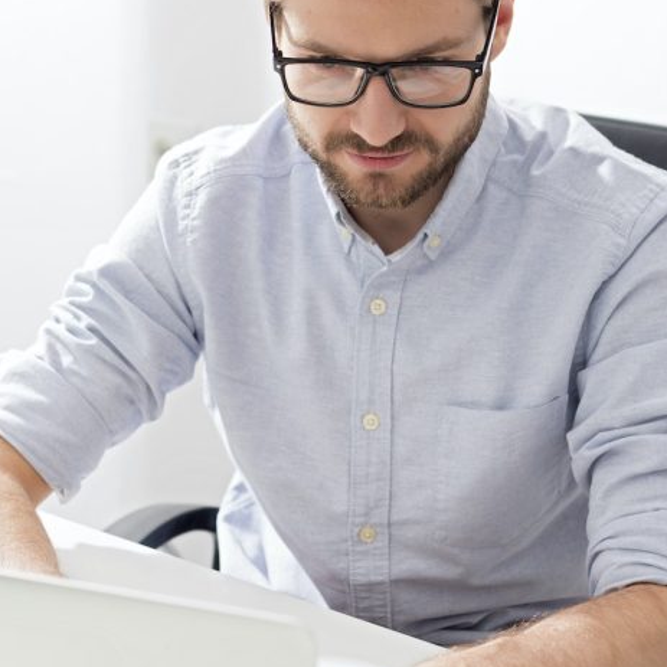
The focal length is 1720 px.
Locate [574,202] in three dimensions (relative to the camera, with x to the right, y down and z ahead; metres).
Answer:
(0.22, -0.12, 1.57)

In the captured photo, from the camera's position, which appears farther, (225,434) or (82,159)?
(82,159)

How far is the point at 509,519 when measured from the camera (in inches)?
63.4

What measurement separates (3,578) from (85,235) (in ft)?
6.17

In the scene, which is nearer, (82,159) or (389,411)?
(389,411)

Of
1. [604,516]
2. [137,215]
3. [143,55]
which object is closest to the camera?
[604,516]

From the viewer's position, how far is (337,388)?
1.62 m

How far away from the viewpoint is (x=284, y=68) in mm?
1518

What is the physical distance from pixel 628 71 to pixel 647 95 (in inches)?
1.6

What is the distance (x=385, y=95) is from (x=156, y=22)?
119 cm

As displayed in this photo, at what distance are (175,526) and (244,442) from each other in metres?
0.13

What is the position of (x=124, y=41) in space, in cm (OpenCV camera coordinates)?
(-32, -45, 264)

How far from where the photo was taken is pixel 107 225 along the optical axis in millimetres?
2733

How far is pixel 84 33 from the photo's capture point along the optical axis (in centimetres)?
268

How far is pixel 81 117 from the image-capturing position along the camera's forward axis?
8.94 ft

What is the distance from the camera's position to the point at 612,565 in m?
1.39

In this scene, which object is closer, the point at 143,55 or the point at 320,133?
the point at 320,133

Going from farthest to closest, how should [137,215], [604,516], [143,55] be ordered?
[143,55] > [137,215] > [604,516]

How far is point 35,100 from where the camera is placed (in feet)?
9.13

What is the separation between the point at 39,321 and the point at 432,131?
1.47 m

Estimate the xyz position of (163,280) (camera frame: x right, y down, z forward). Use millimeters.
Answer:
(-166, -52, 1672)

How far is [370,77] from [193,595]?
47 cm

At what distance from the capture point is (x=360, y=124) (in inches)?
58.9
